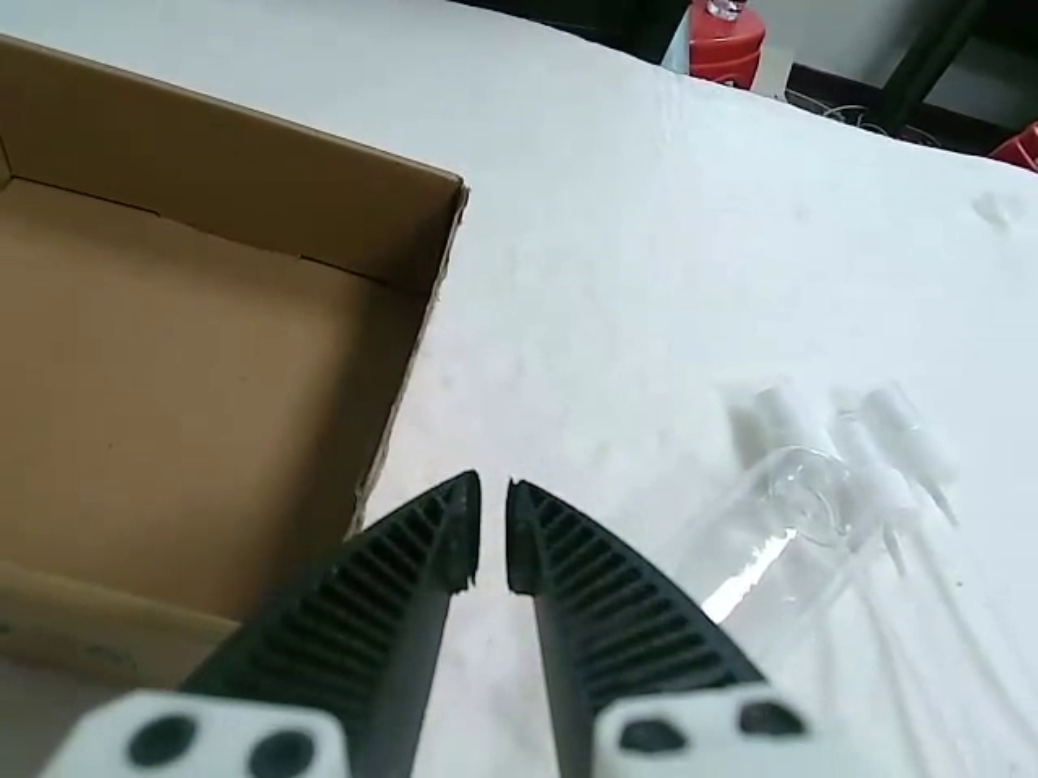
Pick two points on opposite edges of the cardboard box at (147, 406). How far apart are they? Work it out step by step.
Real size ≈ 16.0 cm
Endpoints: (71, 667), (236, 107)
Size in the image = √((236 - 71)² + (667 - 107)²) = 584 px
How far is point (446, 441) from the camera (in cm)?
23.2
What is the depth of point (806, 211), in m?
0.365
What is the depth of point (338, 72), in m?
0.341
